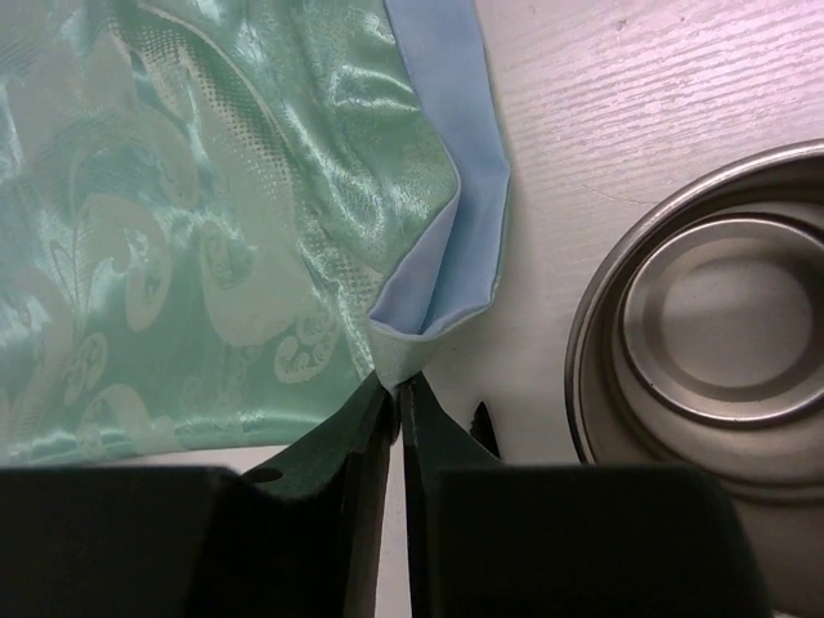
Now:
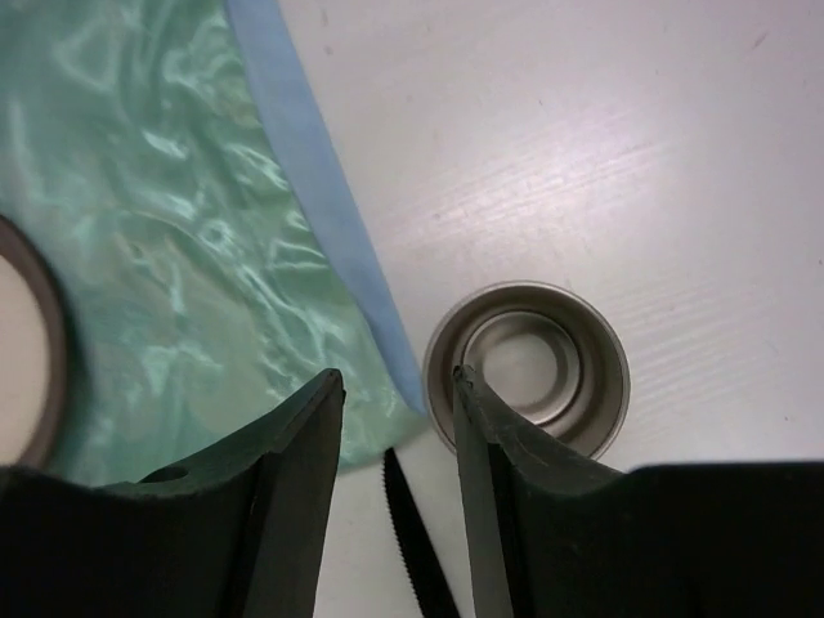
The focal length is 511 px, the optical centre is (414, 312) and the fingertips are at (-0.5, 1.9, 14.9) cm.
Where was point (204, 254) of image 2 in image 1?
[230, 74]
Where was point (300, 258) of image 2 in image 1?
[375, 92]
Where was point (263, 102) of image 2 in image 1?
out of view
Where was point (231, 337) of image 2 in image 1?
[266, 211]
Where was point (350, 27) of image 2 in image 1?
out of view
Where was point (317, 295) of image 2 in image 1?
[395, 152]
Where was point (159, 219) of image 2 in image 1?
[170, 18]
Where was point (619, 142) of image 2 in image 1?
out of view
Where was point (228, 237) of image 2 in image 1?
[264, 48]
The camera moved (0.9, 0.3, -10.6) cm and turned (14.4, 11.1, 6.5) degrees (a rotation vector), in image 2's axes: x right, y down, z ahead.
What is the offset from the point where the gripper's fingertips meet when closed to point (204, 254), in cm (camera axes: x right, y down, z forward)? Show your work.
In image 1: (230, 74)
Lens distortion: small
Corrected for the turn = (230, 74) rotated by (-14.4, -11.1, -6.5) degrees = (108, 229)
Shift in x = 108 - 204 = -96 px
Pixels from centre = 108 - 414 = -306 px
Depth = (focal length * move right - pixels from centre * move ahead) / shift = (511 * 0.9 - (-306) * (-10.6)) / (-96) = (459.9 - 3243.6) / (-96) = -2783.7 / (-96) = 29.0 cm
Right of the camera = (x - centre x) * depth / focal length = (204 - 414) * 29.0 / 511 = -11.9 cm
Down from the camera = (y - centre y) * depth / focal length = (254 - 312) * 29.0 / 511 = -3.3 cm
From the fingertips = (right, down, depth) - fingertips = (-11.9, -3.3, 29.0) - (-0.5, 1.9, 14.9) = (-11.4, -5.2, 14.1) cm
Would closing now pinch that exact spot? no
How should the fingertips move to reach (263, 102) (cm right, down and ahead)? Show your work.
In image 1: out of view, so can't triangulate
Depth by eye: about 30.7 cm
Right of the camera: about -9.2 cm
Down from the camera: about -12.8 cm
From the fingertips = (right, down, depth) - fingertips = (-9.2, -12.8, 30.7) - (-0.5, 1.9, 14.9) = (-8.7, -14.7, 15.8) cm
Would closing now pinch that exact spot? no
